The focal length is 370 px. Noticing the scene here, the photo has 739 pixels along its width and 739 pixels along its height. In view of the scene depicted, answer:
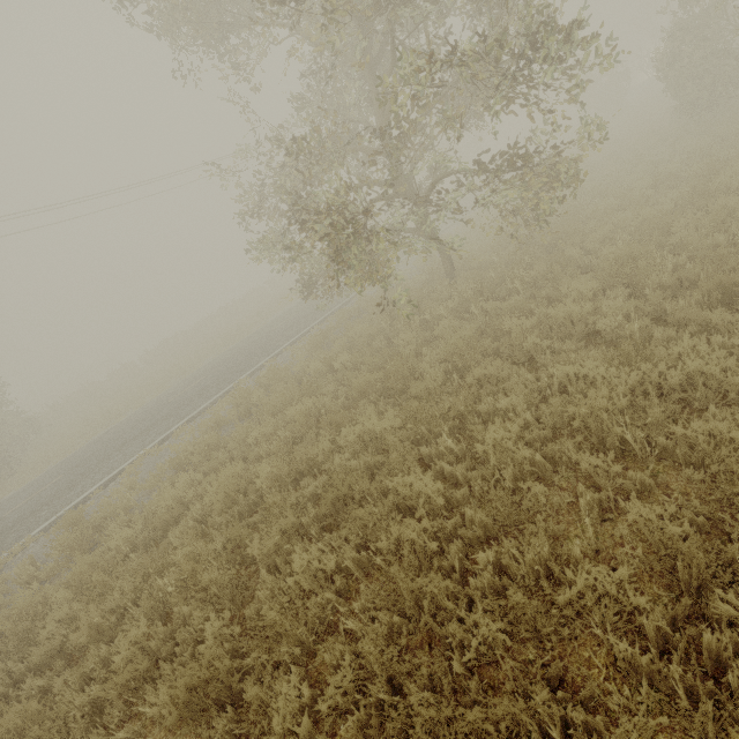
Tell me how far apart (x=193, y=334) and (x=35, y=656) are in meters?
29.7

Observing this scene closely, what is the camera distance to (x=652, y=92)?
3328cm

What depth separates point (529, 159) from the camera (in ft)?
26.1

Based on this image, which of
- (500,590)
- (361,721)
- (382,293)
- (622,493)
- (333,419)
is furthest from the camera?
(382,293)

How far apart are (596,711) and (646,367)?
11.5 feet

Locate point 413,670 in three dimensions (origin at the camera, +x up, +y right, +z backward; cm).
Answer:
(-264, 39, -325)

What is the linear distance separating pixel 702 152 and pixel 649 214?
5.03m

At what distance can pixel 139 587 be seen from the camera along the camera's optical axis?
18.2ft

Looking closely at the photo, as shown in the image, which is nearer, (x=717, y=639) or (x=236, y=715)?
(x=717, y=639)

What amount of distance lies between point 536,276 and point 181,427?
36.1 ft

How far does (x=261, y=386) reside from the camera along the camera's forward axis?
451 inches

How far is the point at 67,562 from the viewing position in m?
7.52

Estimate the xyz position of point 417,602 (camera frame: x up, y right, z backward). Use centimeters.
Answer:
(-223, 46, -354)

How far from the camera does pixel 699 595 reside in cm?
277

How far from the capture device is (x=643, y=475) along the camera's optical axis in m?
3.58

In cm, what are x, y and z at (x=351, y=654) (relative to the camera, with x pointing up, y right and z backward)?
(-243, -15, -315)

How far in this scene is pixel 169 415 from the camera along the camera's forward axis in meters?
13.3

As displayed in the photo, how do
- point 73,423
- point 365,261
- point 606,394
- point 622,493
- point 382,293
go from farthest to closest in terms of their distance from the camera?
point 73,423 → point 382,293 → point 365,261 → point 606,394 → point 622,493

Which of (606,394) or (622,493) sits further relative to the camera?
(606,394)

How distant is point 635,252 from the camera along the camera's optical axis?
693 centimetres

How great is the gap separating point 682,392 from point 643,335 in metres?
1.22

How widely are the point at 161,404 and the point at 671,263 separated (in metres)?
16.8

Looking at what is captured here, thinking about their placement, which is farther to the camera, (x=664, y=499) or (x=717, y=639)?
(x=664, y=499)
